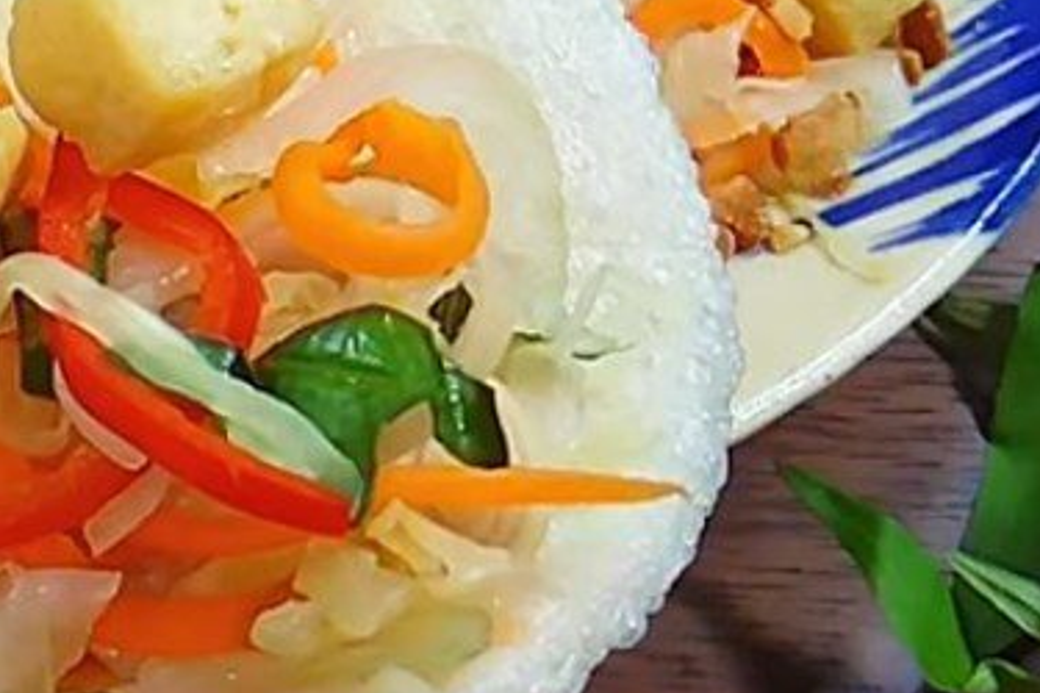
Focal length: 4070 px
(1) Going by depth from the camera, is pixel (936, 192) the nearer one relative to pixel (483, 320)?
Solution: no
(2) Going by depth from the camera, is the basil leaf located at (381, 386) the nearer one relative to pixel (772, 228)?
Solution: yes
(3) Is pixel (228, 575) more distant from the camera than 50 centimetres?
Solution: no
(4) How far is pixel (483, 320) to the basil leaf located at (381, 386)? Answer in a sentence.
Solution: Taking depth into account, pixel (483, 320) and the basil leaf located at (381, 386) are 1.4 centimetres apart.
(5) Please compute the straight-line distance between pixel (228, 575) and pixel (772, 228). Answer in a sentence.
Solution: In the real scene, pixel (228, 575) and pixel (772, 228) are separated by 8.8 centimetres, point to point.
